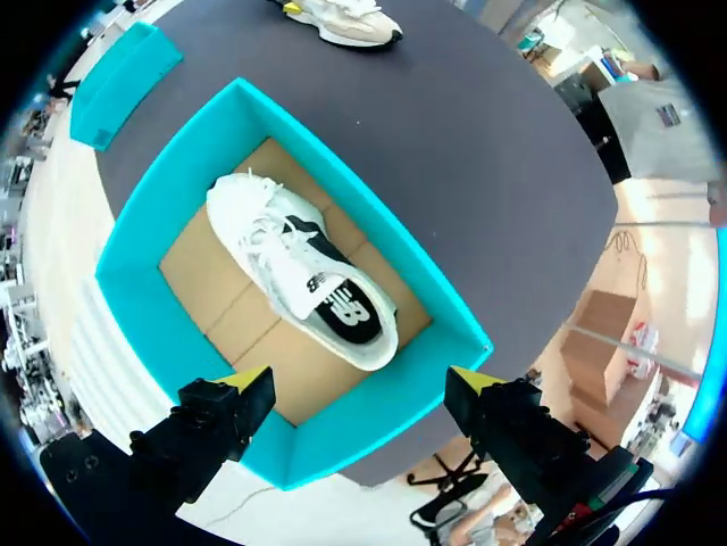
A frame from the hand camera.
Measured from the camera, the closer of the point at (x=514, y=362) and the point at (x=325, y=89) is the point at (x=325, y=89).
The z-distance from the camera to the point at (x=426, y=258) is 185 mm.
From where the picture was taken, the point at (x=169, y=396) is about 177 mm away.
